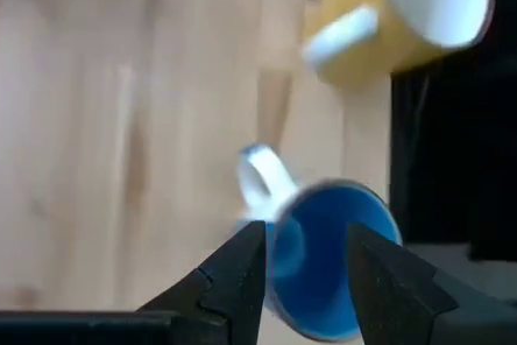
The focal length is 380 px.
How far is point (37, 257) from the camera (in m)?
0.237
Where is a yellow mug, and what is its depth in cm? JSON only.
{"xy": [396, 19], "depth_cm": 21.7}
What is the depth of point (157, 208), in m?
0.267
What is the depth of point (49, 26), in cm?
24.6
